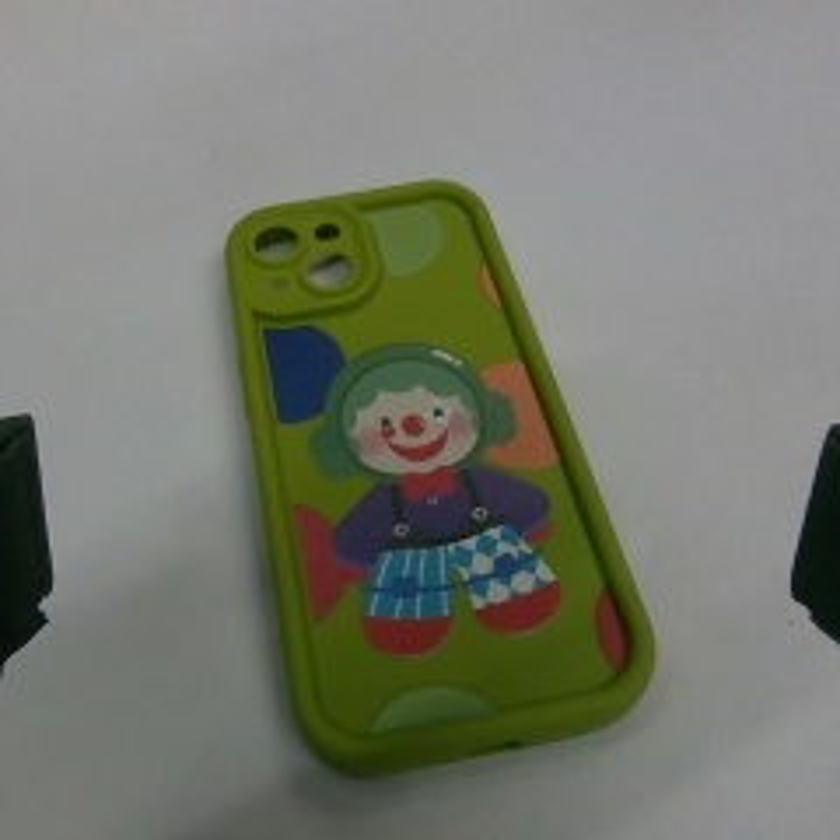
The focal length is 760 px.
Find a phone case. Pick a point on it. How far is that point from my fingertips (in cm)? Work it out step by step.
Where the fingertips would meet: at (414, 471), depth ~ 11.4 cm
Phone case: at (467, 621), depth ~ 16.0 cm
Ahead = object depth - fingertip depth = 16.0 - 11.4 = 4.6 cm
Right of the fingertips ~ 1.5 cm
Down from the fingertips ~ 3.5 cm
Distance = sqrt(ahead**2 + right**2 + down**2) = sqrt(4.6**2 + 1.5**2 + 3.5**2) = 6.0 cm
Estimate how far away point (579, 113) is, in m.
0.251
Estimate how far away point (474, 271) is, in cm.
20.7
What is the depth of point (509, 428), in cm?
18.2
